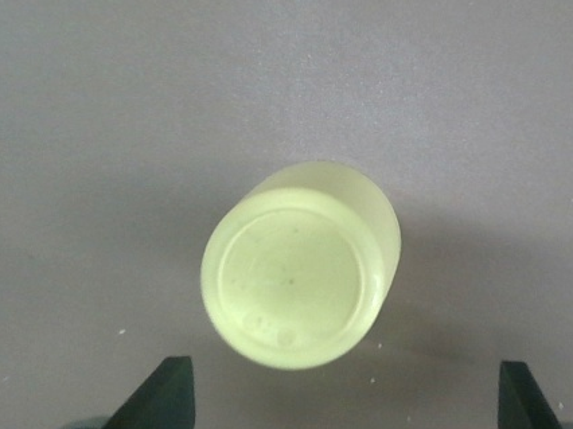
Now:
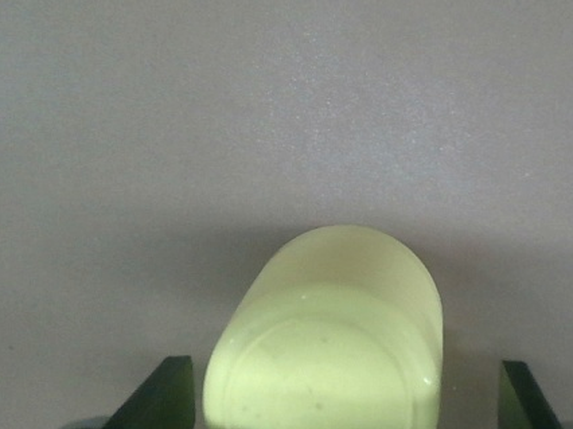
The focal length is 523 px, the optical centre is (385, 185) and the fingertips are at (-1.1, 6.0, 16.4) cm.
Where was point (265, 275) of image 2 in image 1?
[253, 191]
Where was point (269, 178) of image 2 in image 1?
[257, 119]
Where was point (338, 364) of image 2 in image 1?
[306, 249]
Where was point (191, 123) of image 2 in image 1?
[189, 68]
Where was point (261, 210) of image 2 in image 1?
[249, 147]
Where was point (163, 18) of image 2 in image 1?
out of view
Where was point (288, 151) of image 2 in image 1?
[273, 96]
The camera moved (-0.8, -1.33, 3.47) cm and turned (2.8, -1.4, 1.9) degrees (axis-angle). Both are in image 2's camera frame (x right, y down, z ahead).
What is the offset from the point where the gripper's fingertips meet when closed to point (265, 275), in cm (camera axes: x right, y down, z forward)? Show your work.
In image 1: (253, 191)
Lens distortion: small
Without the rotation = (253, 191) rotated by (-2.8, 1.4, -1.9) degrees = (267, 221)
Disparity in y = 221 - 275 = -54 px
Pixels from centre = 221 - 185 = 36 px
Depth = (focal length · move down - pixels from centre · move ahead) / disparity = (523 · (-1.33) - 36 · 3.47) / (-54) = (-695.59 - 124.92) / (-54) = -820.51 / (-54) = 15.2 cm
Right of the camera = (x - centre x) · depth / focal length = (265 - 385) · 15.2 / 523 = -3.5 cm
Down from the camera = (y - centre y) · depth / focal length = (275 - 185) · 15.2 / 523 = 2.6 cm
Offset = (right, down, depth) - fingertips = (-3.5, 2.6, 15.2) - (-1.1, 6.0, 16.4) = (-2.4, -3.4, -1.2) cm
Would closing now pinch that exact spot? no
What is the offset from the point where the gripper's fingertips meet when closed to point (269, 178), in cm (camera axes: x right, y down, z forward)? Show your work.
In image 1: (257, 119)
Lens distortion: small
Without the rotation = (257, 119) rotated by (-2.8, 1.4, -1.9) degrees = (269, 149)
Disparity in y = 149 - 178 = -29 px
Pixels from centre = 149 - 185 = -36 px
Depth = (focal length · move down - pixels from centre · move ahead) / disparity = (523 · (-1.33) - (-36) · 3.47) / (-29) = (-695.59 - (-124.92)) / (-29) = -570.67 / (-29) = 19.7 cm
Right of the camera = (x - centre x) · depth / focal length = (269 - 385) · 19.7 / 523 = -4.4 cm
Down from the camera = (y - centre y) · depth / focal length = (178 - 185) · 19.7 / 523 = -0.3 cm
Offset = (right, down, depth) - fingertips = (-4.4, -0.3, 19.7) - (-1.1, 6.0, 16.4) = (-3.3, -6.3, 3.3) cm
Would closing now pinch that exact spot? no
